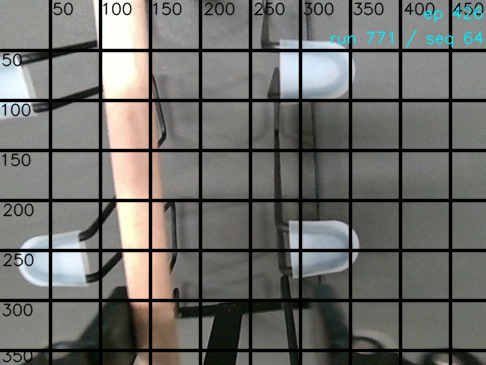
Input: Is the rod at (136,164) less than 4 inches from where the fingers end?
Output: yes
